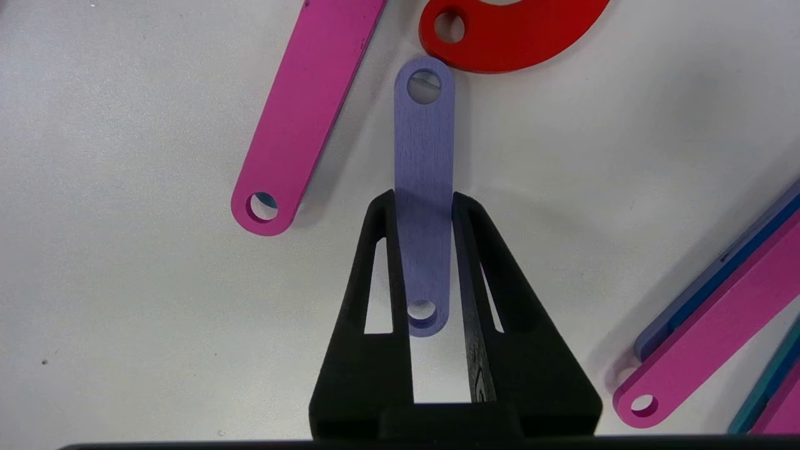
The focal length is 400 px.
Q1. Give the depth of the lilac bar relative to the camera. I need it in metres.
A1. Roughly 0.121 meters.

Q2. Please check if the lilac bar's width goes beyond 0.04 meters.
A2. nope

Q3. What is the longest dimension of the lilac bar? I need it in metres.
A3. It comes to about 0.085 meters.

